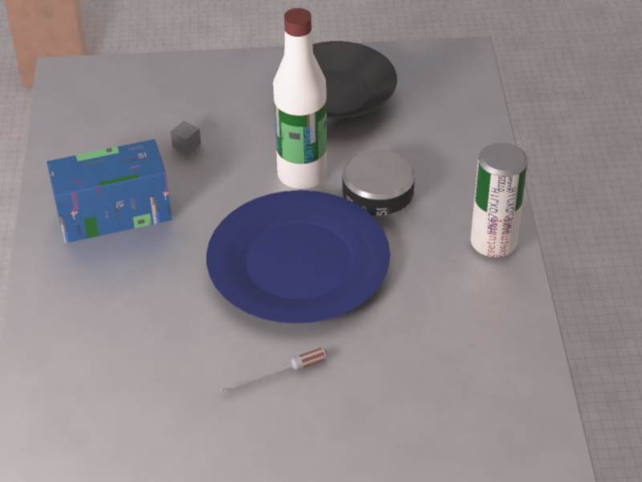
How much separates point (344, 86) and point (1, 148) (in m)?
1.30

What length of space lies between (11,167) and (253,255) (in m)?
1.39

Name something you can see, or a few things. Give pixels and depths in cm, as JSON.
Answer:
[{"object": "can", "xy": [379, 181], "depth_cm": 160.7}, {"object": "box", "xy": [110, 190], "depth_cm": 155.6}]

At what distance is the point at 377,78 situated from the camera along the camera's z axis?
1.78m

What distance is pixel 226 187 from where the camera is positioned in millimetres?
1655

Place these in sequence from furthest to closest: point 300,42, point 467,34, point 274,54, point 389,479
point 467,34
point 274,54
point 300,42
point 389,479

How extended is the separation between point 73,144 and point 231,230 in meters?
0.26

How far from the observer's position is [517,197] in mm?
1503

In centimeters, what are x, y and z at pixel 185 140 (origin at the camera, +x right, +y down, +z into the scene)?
(-16.4, -12.2, 167.9)

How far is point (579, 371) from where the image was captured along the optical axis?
8.018ft

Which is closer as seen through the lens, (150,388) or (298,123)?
(150,388)

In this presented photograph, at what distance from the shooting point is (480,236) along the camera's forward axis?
5.086 ft

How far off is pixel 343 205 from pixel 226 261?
158 millimetres

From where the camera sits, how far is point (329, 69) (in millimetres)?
1802

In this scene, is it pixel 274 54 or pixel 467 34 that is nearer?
pixel 274 54

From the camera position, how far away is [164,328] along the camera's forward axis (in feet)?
4.92

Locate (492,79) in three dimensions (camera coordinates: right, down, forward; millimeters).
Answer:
(222, -208, 1790)

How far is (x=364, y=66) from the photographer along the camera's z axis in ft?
5.89
